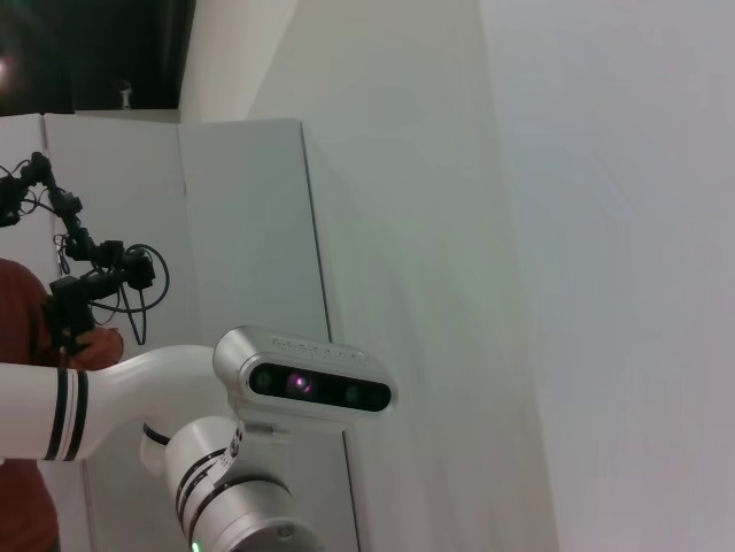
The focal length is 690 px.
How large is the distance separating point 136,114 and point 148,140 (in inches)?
76.23

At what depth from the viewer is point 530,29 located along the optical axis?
0.752m

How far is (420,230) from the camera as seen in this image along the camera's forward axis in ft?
4.399

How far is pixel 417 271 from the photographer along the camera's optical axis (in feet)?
4.497

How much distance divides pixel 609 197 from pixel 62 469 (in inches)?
63.13

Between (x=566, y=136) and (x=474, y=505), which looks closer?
(x=566, y=136)

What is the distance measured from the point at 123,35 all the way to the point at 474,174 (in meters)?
2.915

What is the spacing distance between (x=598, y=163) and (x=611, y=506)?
348mm

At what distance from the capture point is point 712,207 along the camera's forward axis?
0.562 metres

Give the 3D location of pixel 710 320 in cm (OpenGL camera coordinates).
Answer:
(27.5, -3.5, -57.7)

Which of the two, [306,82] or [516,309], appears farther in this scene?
[306,82]

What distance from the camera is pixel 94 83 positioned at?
3453mm

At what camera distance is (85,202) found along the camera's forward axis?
1.668 m

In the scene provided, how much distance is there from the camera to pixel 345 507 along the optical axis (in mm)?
1836

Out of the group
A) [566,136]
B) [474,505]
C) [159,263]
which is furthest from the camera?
[159,263]

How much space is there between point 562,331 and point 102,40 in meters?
3.333

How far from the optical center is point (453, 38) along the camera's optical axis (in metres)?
1.155

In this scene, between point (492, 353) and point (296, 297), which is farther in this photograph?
point (296, 297)

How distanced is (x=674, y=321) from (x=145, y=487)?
1.525 metres

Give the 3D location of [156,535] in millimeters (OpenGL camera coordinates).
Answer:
(-551, -650, -1773)

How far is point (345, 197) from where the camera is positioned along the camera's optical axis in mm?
1658

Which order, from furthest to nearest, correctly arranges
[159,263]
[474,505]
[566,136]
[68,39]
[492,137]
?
[68,39] > [159,263] > [474,505] > [492,137] > [566,136]

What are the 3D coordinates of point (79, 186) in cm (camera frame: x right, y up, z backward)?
(-70.0, 21.6, -166.4)
